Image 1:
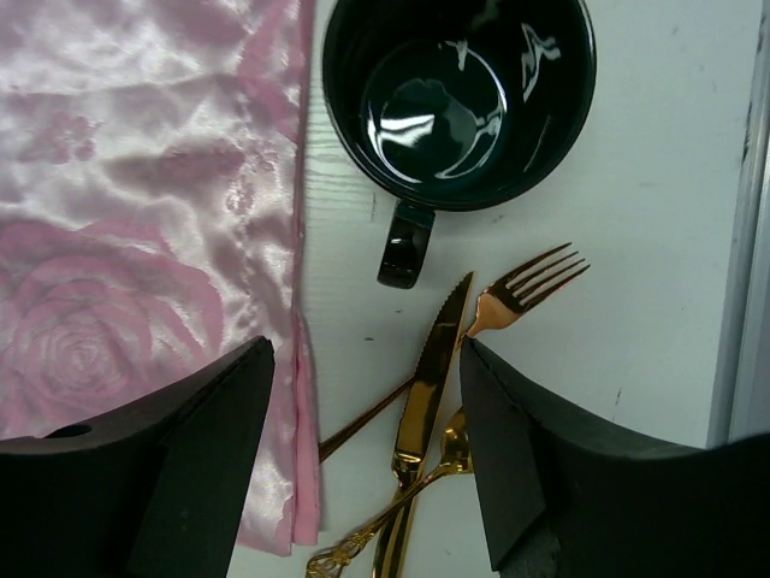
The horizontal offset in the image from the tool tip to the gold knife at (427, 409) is 1 in to the right.
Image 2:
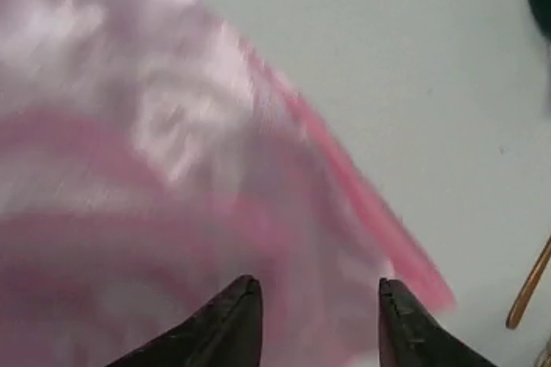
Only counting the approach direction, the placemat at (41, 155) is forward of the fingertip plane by 3 in.
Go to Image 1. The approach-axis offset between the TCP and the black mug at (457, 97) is 5 in.
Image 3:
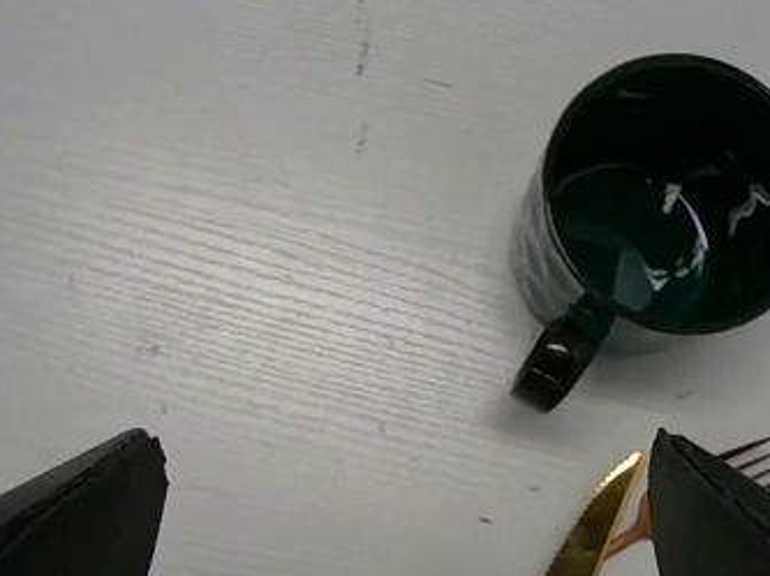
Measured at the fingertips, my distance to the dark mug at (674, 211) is 9 in.
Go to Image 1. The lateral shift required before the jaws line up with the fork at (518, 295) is 3 in to the right.
